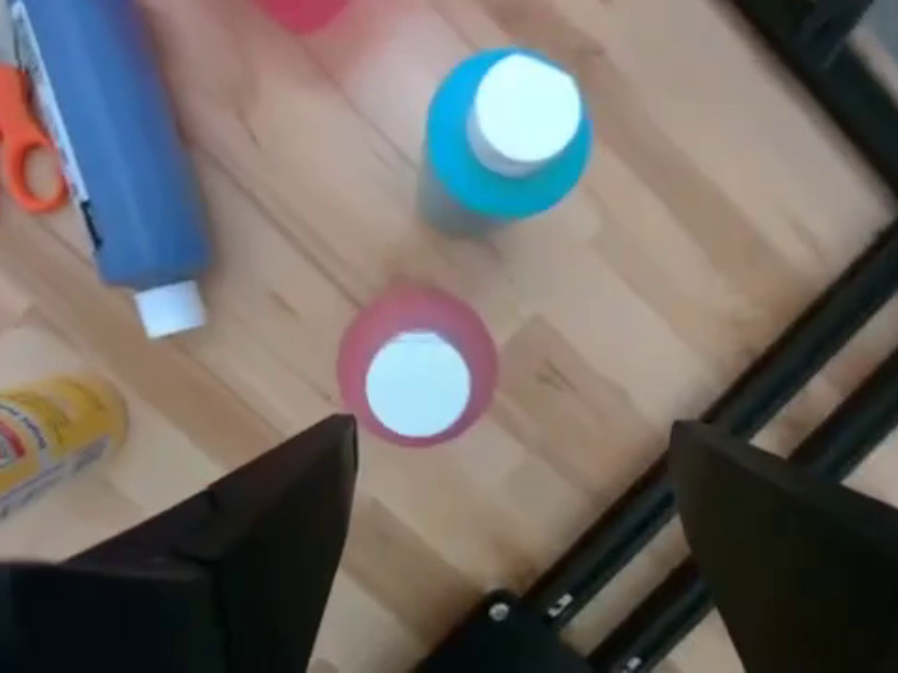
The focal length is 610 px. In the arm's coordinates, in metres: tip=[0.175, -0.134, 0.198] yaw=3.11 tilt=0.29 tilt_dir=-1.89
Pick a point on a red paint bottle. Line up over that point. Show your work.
Red paint bottle: pixel (416, 367)
Going straight down, the gripper lands at: (447, 341)
Offset right in the picture ≈ -0.018 m
Offset up in the picture ≈ 0.008 m (measured parallel to the ground, though from here the point appears below the landing spot)
Picture right, in the arm's axes = (cos(yaw), sin(yaw)) = (cos(3.11), sin(3.11)) = (-1.000, 0.032)
Picture up, in the arm's axes = (-sin(yaw), cos(yaw)) = (-0.032, -1.000)
Move = offset right × picture right + offset up × picture up = -0.018 × (-1.000, 0.032) + 0.008 × (-0.032, -1.000) = (0.018, -0.009) m
Target = tip + move = (0.175, -0.134) + (0.018, -0.009) = (0.193, -0.143) m
Distance to move = √(0.018² + (-0.009)²) = 0.02012 m
Lined up before the move (within 0.02 m)? 0.02012 ≥ 0.02, so no
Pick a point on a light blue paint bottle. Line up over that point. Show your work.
Light blue paint bottle: pixel (500, 131)
Going straight down, the gripper lands at: (447, 341)
Offset right in the picture ≈ 0.003 m
Offset up in the picture ≈ 0.067 m
Picture right, in the arm's axes = (cos(yaw), sin(yaw)) = (cos(3.11), sin(3.11)) = (-1.000, 0.032)
Picture up, in the arm's axes = (-sin(yaw), cos(yaw)) = (-0.032, -1.000)
Move = offset right × picture right + offset up × picture up = 0.003 × (-1.000, 0.032) + 0.067 × (-0.032, -1.000) = (-0.005, -0.067) m
Target = tip + move = (0.175, -0.134) + (-0.005, -0.067) = (0.170, -0.201) m
Distance to move = √((-0.005)² + (-0.067)²) = 0.067 m
Lined up before the move (within 0.02 m)? 0.067 ≥ 0.02, so no
